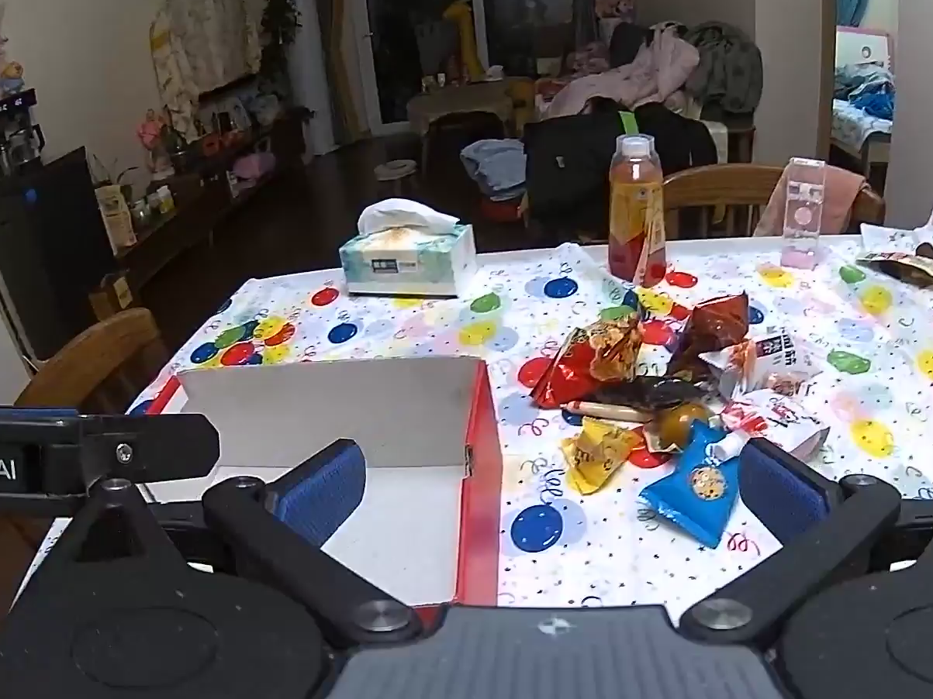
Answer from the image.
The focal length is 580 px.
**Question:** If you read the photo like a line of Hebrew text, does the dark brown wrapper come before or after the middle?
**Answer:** before

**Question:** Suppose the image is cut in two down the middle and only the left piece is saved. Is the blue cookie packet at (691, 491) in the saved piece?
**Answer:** no

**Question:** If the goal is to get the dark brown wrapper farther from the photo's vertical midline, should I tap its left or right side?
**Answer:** left

